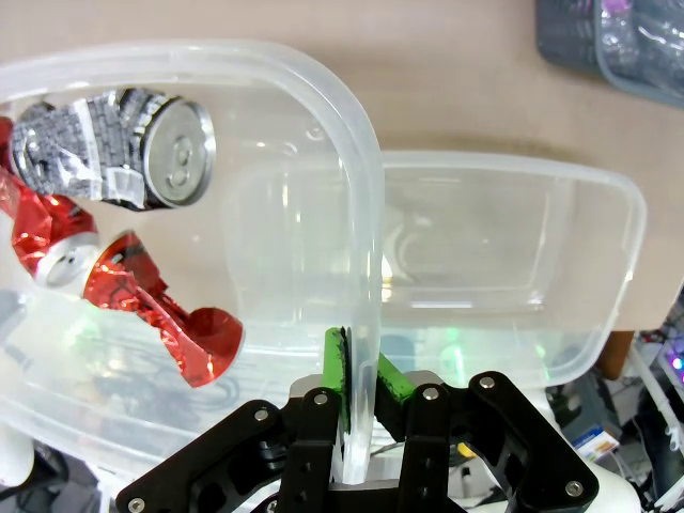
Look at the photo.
Could you estimate how far the point at (390, 271) is from the camera? Use cm.
38.9 cm

From the camera, how far is the point at (395, 229)? Use cm.
36.5 cm

What's the depth of the point at (140, 20) in this frame? Use cm.
27.5 cm

Please tell me the depth of the point at (659, 407) as seen from the camera. Use cm.
115.0 cm

I'm trying to tell which is farther from the camera, the point at (392, 87) or the point at (61, 230).
the point at (392, 87)

